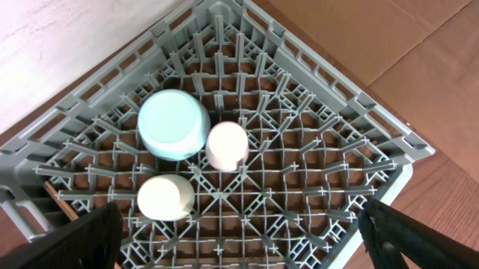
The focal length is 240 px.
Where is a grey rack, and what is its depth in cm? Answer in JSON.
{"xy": [328, 112], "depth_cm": 46.0}
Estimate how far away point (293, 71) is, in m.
0.45
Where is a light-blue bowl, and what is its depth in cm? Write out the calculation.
Location: (174, 124)
Opposite edges: (152, 94), (193, 155)
Span in pixels = √((193 - 152)² + (155 - 94)²) = 73 px
Actual span ≈ 11.6 cm
Depth = focal length · actual span / span in pixels = 240 · 11.6 / 73 = 38.1 cm
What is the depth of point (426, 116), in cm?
47.9
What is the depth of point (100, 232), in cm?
8.2
